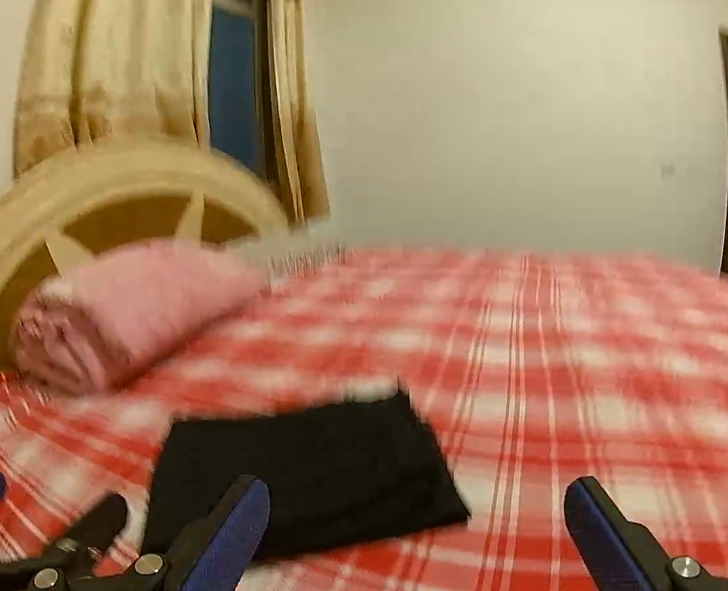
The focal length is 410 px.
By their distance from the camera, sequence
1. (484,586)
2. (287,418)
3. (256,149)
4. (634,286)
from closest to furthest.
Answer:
(484,586)
(287,418)
(634,286)
(256,149)

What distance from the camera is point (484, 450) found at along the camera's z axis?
406 millimetres

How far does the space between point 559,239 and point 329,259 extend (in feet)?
4.38

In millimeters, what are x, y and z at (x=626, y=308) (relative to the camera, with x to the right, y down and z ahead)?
(586, 9, 787)

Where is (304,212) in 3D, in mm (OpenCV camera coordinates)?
(-299, -416, 1994)

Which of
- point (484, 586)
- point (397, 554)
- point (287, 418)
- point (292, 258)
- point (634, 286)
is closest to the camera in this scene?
point (484, 586)

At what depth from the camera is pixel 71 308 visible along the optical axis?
0.60 meters

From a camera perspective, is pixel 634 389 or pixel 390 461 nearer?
pixel 390 461

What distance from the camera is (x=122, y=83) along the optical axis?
41.08 inches

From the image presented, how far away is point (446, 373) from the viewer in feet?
1.94

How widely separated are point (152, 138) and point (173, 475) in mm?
1206

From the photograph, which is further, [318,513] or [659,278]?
[659,278]

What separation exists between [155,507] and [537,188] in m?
2.20

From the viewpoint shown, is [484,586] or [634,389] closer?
[484,586]

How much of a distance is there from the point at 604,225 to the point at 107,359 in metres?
2.29

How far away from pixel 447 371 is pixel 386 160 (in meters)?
1.79

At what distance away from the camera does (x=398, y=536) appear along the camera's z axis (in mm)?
305

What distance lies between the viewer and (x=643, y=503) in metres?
0.28

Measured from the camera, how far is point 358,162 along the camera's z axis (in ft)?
7.21

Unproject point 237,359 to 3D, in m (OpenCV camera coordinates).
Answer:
(-0.229, 0.107, 0.702)

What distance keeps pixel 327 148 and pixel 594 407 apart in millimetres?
2094

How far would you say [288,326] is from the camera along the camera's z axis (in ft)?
2.76

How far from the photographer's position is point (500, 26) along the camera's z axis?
6.074 ft
